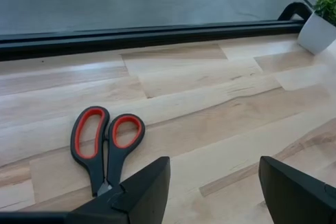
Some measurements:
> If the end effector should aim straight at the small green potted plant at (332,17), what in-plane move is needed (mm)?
Right by 244 mm, up by 105 mm
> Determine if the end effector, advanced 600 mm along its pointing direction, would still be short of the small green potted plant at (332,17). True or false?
False
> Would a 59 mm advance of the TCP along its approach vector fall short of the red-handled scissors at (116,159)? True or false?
True
